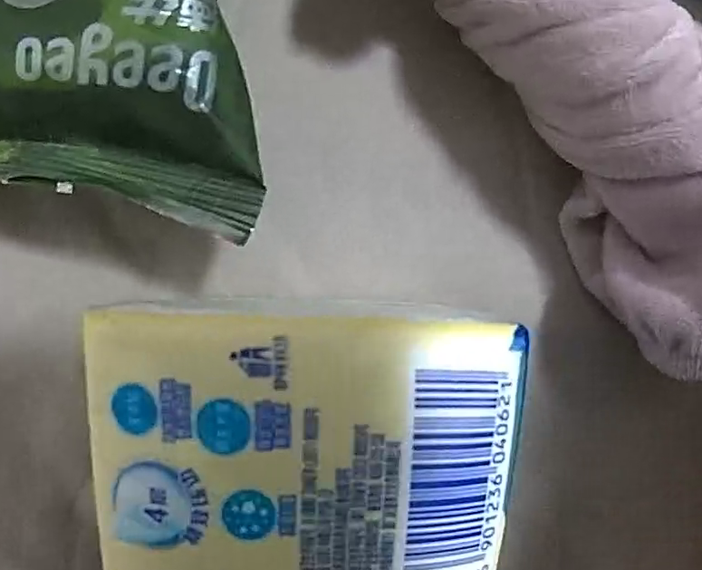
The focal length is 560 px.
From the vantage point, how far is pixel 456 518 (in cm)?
7.4

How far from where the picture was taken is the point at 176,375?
0.07 metres

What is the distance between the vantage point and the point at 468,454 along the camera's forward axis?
75 millimetres

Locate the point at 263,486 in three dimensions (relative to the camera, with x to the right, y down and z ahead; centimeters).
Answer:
(-1.1, 2.6, 6.9)

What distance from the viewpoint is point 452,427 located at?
0.07 m

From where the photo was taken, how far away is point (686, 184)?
0.11 meters

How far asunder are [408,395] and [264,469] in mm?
21

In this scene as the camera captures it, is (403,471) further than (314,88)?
No

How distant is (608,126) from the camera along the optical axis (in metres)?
0.11

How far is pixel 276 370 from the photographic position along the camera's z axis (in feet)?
0.23

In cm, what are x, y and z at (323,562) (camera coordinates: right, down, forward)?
(-0.3, 3.8, 7.1)

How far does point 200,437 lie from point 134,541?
0.02 m

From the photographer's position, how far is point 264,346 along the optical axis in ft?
0.23

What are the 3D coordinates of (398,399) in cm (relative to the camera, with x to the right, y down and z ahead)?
(0.6, 1.5, 7.2)

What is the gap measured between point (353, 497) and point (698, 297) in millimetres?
90

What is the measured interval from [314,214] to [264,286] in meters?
0.02

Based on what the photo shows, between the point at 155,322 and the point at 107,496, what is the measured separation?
0.03 m

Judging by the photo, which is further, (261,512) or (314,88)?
(314,88)

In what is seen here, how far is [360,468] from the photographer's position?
0.07m
